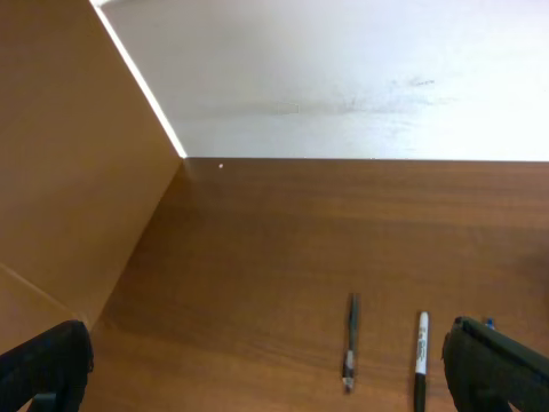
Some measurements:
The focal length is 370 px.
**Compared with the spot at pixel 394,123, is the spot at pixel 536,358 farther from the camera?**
no

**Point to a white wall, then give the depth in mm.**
384,69, 595 mm

